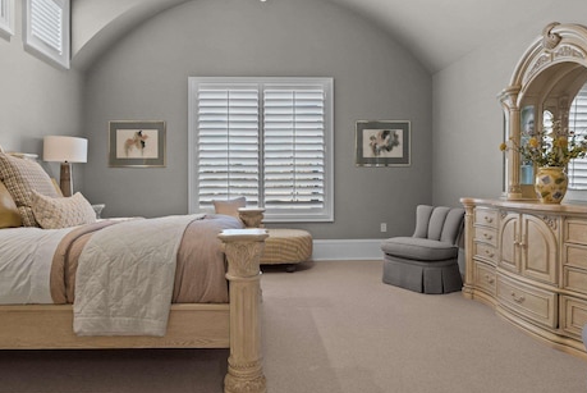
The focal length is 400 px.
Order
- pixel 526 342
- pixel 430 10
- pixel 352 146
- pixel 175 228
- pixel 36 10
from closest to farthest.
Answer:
pixel 175 228 < pixel 526 342 < pixel 36 10 < pixel 430 10 < pixel 352 146

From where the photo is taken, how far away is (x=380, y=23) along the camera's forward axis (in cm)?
520

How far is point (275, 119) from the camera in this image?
17.0 feet

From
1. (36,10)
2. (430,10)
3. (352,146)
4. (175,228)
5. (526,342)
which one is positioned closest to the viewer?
(175,228)

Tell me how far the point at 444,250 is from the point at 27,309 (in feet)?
11.1

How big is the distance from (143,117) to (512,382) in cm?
463

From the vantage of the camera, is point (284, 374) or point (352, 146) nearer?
point (284, 374)

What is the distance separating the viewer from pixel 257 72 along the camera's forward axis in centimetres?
513

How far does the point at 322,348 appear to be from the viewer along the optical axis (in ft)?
8.45

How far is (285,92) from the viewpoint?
17.0ft

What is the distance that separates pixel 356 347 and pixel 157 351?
4.13ft

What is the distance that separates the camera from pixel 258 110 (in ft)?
16.9

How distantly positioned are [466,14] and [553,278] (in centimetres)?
272

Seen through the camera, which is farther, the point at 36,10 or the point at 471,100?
the point at 471,100

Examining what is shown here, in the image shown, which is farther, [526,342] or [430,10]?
[430,10]

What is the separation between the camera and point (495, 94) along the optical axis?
4.12 meters

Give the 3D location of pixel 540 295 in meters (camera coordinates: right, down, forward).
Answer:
(1.67, 0.67, 2.87)

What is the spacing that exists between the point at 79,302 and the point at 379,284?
3.00 metres

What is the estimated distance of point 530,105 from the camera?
11.1ft

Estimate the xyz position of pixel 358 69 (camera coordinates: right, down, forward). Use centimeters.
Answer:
(85, -168, 527)

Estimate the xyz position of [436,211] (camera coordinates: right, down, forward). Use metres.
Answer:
(1.54, 0.16, 4.44)

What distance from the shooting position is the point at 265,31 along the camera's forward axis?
5.10m

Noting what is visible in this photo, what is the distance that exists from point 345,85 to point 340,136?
0.68 metres
